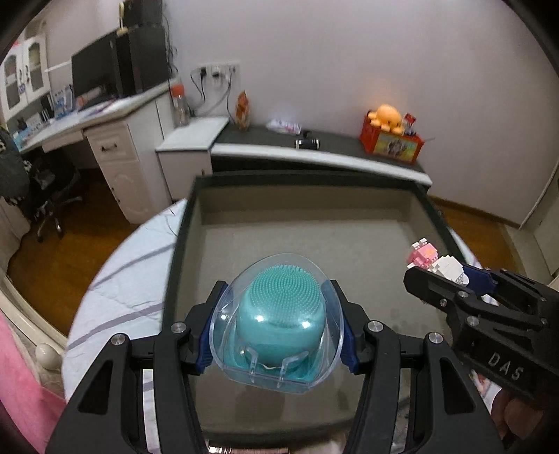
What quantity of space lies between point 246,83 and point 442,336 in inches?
50.43

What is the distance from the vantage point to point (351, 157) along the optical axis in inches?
38.36

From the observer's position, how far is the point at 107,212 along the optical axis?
1.18 m

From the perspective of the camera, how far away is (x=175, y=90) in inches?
35.27

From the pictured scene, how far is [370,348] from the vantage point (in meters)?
0.07

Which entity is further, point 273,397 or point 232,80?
point 232,80

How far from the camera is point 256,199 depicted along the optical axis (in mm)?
244

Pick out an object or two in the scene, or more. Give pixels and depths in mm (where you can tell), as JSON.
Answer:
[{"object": "white desk", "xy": [105, 140], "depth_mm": 688}, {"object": "low dark-topped cabinet", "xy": [325, 147], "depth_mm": 1019}, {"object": "dark-rimmed grey tray", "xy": [307, 213], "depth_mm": 260}, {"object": "clear plastic case", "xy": [278, 325]}]

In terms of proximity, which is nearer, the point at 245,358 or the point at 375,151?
the point at 245,358

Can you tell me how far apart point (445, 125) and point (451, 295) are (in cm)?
154.2

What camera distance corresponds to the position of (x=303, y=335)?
0.240 ft

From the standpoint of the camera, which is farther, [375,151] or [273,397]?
[375,151]

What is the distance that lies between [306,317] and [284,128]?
1179 mm

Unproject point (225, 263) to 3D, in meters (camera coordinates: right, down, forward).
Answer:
(-0.050, 0.033, 0.212)

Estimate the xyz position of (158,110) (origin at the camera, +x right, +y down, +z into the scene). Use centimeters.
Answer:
(-58.6, -60.5, 84.7)

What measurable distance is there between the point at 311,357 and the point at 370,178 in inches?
8.88

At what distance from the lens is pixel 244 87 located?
1.00 m

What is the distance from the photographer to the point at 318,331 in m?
0.07
